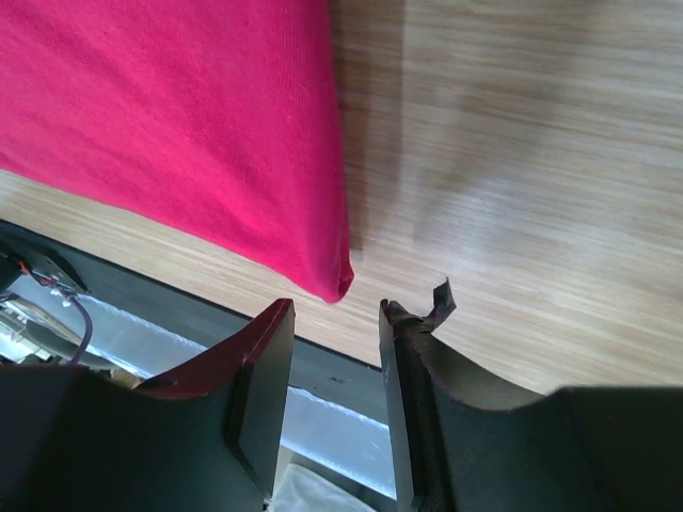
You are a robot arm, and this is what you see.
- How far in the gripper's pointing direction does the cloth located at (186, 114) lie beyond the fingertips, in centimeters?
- ~4.1 cm
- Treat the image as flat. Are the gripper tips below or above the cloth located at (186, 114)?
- below
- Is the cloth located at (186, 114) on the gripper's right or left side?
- left
